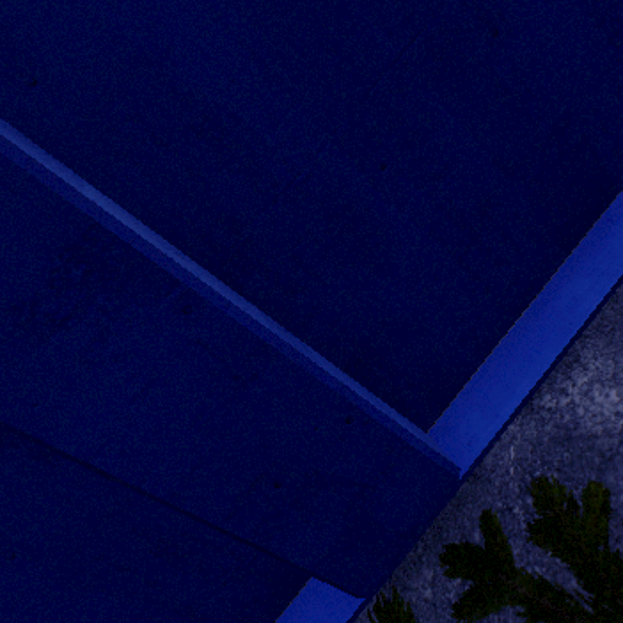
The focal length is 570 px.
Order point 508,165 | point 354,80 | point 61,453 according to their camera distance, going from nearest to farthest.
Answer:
point 61,453
point 354,80
point 508,165

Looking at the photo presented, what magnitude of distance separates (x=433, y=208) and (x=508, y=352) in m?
1.13

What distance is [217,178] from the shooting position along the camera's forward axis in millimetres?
3007

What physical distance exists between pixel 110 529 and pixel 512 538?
223 centimetres

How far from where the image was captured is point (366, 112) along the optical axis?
122 inches

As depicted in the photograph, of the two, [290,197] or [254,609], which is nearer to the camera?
[290,197]

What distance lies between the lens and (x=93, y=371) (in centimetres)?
262

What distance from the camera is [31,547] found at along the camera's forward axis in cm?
332

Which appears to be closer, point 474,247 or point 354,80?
point 354,80

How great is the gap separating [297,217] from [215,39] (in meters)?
0.96

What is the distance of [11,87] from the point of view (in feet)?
8.75

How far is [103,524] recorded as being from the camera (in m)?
3.40

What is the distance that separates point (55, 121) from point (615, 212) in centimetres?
341

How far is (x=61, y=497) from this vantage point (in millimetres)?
3287

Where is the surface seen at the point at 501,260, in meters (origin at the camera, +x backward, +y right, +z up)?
(-3.64, 1.28, 0.34)

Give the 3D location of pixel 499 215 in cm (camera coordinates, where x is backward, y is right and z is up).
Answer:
(-354, 123, 62)

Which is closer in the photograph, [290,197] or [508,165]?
[290,197]

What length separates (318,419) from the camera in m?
3.01

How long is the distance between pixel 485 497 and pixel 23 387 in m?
2.43

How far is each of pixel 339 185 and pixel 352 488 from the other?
67.1 inches

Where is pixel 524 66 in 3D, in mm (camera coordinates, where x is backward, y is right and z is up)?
(-3282, 1312, 1502)

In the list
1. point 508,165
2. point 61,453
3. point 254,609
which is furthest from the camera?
point 254,609

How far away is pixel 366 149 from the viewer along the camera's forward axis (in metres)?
3.17
